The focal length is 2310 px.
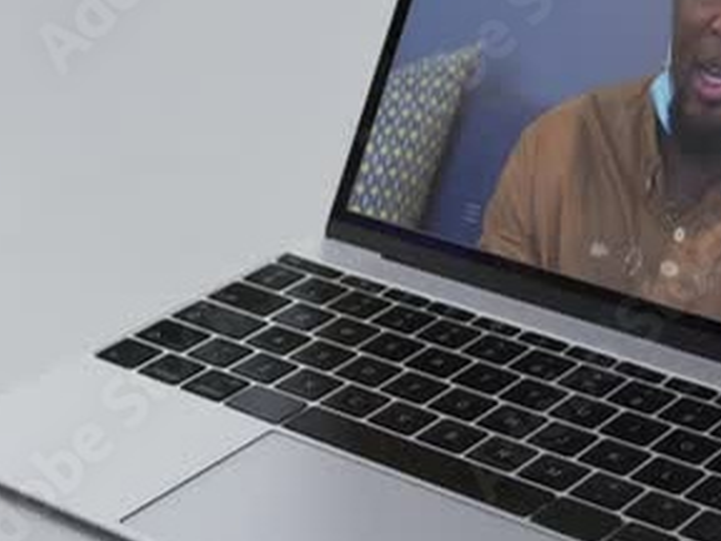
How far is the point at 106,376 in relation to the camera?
89cm

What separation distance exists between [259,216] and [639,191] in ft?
0.68

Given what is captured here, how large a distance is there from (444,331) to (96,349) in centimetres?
14

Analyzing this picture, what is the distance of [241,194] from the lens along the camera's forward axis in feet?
3.50

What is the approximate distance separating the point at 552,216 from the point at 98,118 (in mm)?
318

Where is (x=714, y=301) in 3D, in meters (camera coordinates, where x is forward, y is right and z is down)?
(0.88, 0.13, 0.01)

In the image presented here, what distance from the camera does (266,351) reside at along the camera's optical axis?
0.90 m

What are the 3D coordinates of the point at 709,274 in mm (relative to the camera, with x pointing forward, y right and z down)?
(882, 133, 1)

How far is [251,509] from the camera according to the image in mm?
796

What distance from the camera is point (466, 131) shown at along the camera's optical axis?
0.96 metres

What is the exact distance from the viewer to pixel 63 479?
0.82m

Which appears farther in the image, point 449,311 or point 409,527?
point 449,311

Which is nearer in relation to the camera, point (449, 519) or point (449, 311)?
point (449, 519)

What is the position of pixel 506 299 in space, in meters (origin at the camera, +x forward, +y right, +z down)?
(0.93, 0.06, 0.01)

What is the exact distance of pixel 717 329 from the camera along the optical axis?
34.5 inches

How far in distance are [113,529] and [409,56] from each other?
0.28 meters

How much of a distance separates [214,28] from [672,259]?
0.46 meters

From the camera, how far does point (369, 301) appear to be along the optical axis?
93 centimetres

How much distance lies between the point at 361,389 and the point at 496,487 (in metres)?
0.09

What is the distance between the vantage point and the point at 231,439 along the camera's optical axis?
0.84 meters
